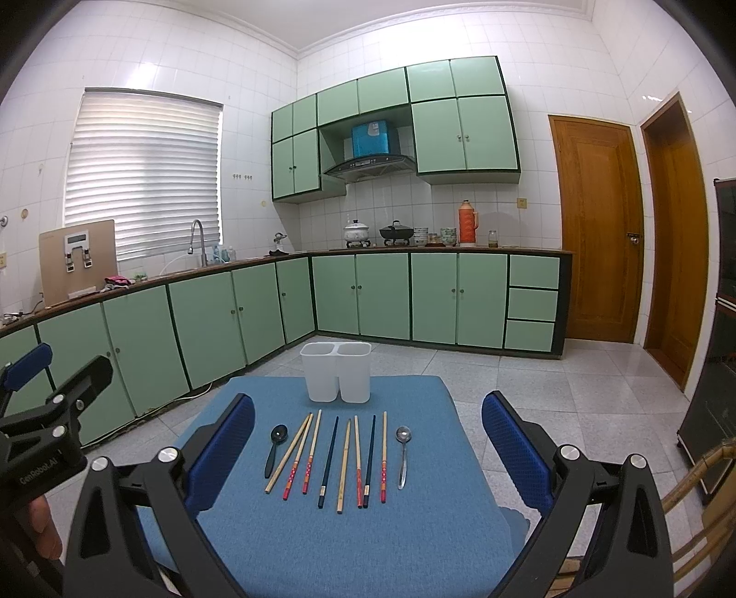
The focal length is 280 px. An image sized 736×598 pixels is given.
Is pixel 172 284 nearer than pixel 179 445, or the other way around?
pixel 179 445

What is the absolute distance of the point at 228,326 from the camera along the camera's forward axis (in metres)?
1.751

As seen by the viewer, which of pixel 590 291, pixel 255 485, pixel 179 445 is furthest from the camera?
pixel 590 291

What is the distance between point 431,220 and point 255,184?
5.790 feet

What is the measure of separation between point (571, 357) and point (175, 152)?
3547 mm

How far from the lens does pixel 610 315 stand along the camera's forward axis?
1873mm

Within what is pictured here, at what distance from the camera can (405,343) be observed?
2311 mm

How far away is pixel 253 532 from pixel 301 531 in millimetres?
68

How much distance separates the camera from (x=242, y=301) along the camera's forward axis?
6.076 feet

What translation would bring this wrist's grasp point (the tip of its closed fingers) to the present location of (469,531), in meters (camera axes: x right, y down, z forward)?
(0.130, 0.246, 0.138)

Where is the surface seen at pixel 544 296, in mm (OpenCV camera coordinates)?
(1225, -116, 1684)

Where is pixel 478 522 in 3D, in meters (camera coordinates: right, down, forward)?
(0.147, 0.279, 0.279)

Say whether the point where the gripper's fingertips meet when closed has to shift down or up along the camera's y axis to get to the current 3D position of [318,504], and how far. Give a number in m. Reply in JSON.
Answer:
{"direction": "down", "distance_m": 0.237}

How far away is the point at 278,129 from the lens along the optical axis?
2.430 meters

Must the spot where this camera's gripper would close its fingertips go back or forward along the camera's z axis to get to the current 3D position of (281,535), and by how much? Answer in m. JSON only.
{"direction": "forward", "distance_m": 0.146}

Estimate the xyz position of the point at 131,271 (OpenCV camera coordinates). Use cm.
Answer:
(-168.3, -29.7, 147.6)

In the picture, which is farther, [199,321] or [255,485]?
[199,321]

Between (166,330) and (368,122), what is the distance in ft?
7.740

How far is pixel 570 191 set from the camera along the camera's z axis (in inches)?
70.77

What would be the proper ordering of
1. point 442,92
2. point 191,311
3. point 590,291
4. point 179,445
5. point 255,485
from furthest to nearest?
point 590,291
point 442,92
point 191,311
point 179,445
point 255,485

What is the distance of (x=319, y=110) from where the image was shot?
217.1cm

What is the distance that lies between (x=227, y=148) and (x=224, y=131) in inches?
7.30

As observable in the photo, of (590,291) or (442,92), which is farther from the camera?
(590,291)

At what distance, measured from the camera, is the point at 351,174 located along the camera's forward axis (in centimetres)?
236.9

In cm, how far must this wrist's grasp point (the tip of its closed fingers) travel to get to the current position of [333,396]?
52.6

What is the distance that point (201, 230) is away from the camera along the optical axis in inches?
72.56

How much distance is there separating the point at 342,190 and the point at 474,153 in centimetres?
142.5
